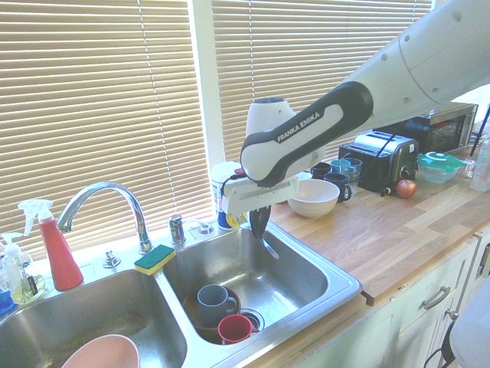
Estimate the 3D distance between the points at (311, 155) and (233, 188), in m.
0.191
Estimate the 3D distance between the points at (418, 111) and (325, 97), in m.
0.125
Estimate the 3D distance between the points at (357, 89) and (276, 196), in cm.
38.1
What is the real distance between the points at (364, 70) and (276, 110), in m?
0.211
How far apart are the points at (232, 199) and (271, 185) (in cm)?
15.4
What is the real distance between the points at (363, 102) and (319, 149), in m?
0.186
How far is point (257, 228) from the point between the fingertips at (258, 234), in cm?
3.2
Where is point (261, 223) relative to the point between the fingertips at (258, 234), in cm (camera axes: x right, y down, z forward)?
0.7, -3.1, -2.4
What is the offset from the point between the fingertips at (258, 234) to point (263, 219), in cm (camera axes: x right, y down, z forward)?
1.2, -4.2, -3.0
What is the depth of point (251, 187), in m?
0.682
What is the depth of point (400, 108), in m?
0.398
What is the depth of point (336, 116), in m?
0.419
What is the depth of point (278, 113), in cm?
59.4
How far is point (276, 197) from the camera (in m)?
0.737
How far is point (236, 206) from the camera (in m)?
0.685
